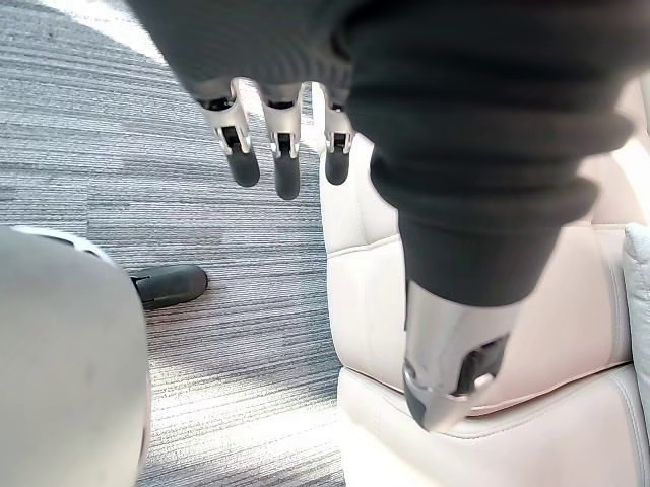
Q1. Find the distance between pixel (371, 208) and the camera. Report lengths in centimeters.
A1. 42.9 cm.

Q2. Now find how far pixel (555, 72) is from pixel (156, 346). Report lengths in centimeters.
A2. 64.1 cm.

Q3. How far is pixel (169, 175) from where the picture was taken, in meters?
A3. 0.589 m.

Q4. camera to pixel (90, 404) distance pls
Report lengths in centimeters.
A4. 14.2 cm.

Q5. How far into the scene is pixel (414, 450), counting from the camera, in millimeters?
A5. 359 mm.

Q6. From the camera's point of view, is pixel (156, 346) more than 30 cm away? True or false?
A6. True.

